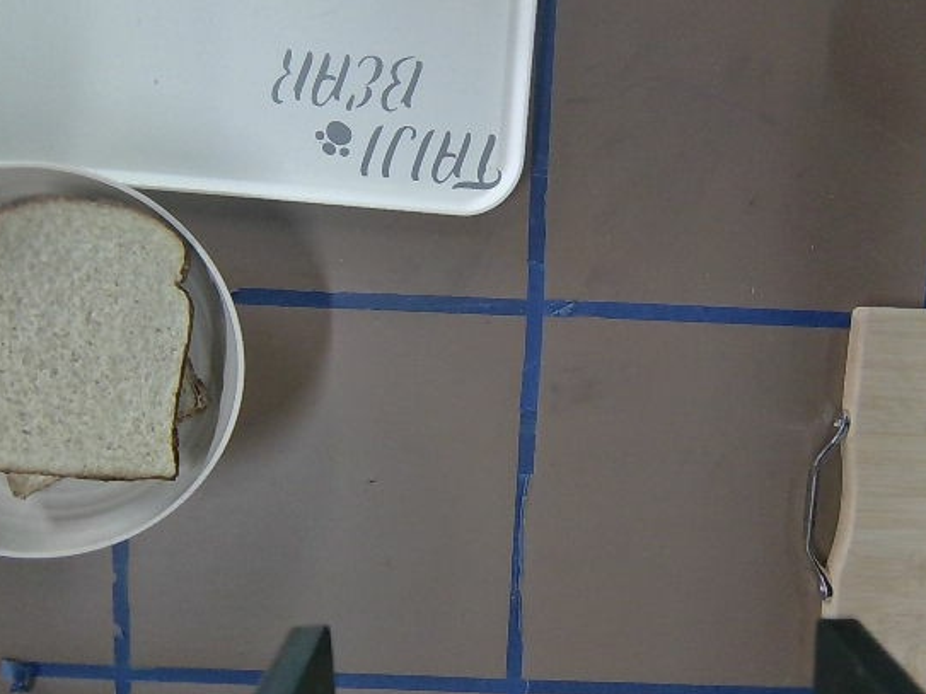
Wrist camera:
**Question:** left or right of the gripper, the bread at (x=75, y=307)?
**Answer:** Left

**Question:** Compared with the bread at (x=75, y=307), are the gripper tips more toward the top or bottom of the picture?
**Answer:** Bottom

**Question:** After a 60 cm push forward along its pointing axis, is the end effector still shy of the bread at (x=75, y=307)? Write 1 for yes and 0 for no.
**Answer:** 0

